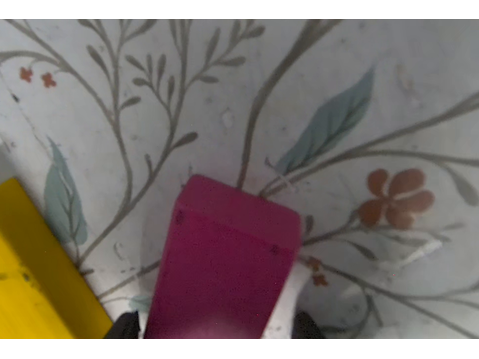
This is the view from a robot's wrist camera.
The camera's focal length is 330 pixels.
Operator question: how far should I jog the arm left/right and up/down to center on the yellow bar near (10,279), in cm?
Go 6 cm left and 1 cm up.

